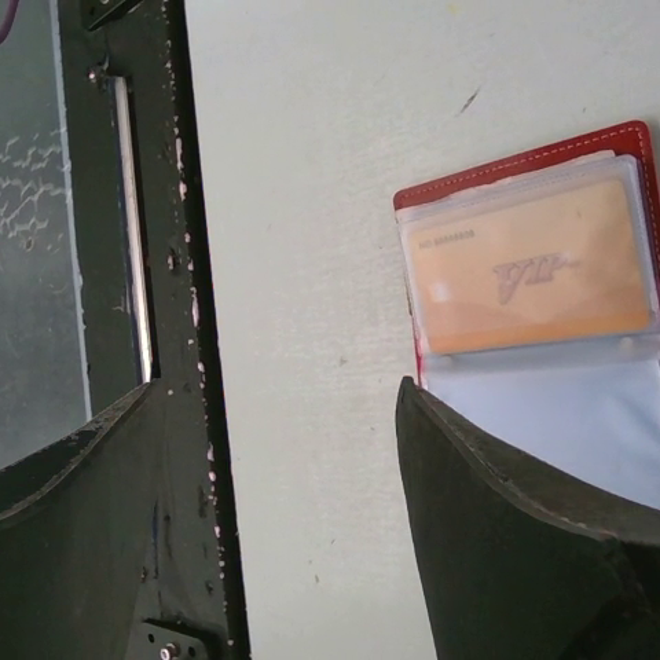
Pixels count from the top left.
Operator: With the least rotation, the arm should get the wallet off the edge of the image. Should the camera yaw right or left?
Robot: left
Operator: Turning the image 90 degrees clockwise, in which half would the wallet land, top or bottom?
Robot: bottom
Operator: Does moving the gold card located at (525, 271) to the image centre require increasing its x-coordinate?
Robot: no
